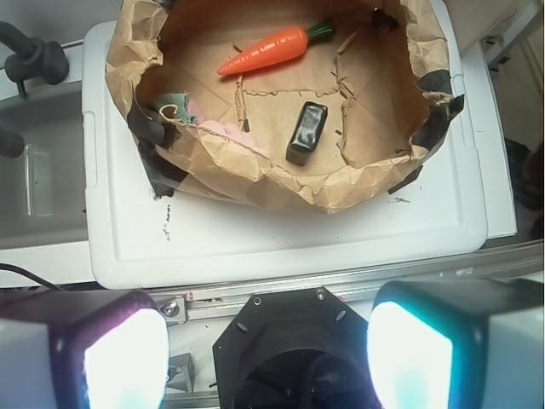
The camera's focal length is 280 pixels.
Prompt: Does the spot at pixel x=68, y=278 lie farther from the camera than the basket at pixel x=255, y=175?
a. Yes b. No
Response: a

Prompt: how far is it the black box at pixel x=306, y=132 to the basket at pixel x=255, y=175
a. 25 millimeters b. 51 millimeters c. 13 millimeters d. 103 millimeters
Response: d

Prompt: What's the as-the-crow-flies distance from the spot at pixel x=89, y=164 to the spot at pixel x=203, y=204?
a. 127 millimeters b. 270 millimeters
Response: a

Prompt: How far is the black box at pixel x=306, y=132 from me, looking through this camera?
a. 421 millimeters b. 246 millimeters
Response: b

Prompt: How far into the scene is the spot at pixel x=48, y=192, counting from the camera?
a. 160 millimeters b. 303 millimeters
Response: b

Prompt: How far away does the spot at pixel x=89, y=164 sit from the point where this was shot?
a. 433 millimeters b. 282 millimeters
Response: b

